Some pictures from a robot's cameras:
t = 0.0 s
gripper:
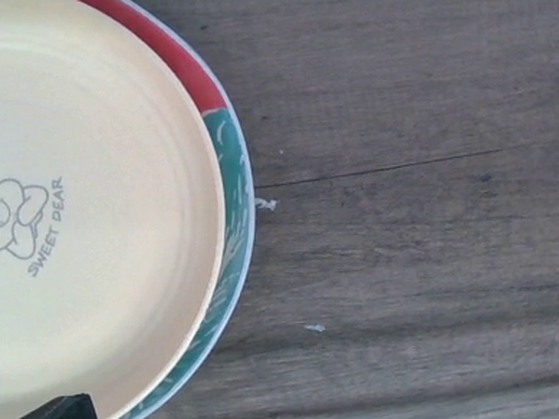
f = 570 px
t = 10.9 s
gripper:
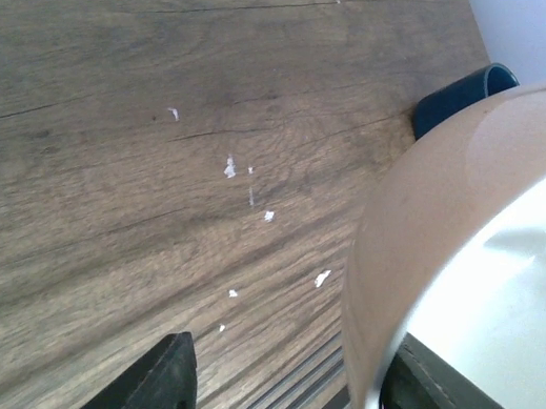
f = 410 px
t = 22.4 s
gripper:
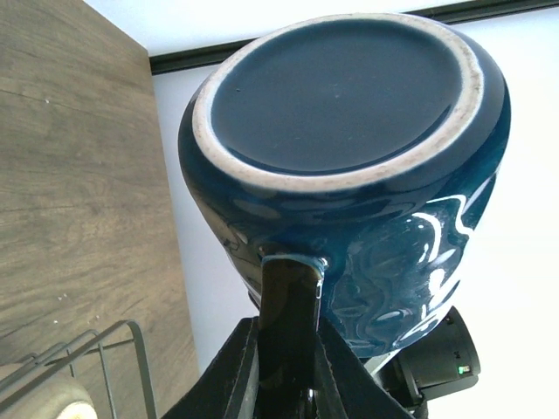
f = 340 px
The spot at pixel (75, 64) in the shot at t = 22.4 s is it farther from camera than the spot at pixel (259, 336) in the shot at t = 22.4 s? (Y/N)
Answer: Y.
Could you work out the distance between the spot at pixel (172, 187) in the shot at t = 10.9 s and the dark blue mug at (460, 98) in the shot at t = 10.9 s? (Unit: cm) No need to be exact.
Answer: ~29 cm.
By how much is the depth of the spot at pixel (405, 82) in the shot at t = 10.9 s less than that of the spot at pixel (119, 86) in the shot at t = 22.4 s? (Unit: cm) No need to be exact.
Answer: 11 cm.
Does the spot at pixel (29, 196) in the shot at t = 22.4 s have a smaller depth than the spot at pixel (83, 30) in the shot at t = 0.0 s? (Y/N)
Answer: N.
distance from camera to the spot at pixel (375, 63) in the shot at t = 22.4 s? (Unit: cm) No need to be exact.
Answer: ~10 cm.
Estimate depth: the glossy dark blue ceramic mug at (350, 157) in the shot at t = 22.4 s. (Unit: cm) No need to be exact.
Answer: ~8 cm.
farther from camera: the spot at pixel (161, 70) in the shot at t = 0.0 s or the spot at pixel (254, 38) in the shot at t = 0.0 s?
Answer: The spot at pixel (254, 38) in the shot at t = 0.0 s.
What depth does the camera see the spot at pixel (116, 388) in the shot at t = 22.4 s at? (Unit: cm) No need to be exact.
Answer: ~45 cm.
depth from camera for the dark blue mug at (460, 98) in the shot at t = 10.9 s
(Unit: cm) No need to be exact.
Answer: ~39 cm.
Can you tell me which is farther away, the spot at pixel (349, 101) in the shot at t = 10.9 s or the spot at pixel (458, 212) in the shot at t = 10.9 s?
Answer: The spot at pixel (349, 101) in the shot at t = 10.9 s.
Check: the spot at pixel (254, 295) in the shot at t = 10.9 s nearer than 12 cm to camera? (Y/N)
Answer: N.
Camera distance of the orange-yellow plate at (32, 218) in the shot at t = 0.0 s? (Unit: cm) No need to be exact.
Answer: ~26 cm.
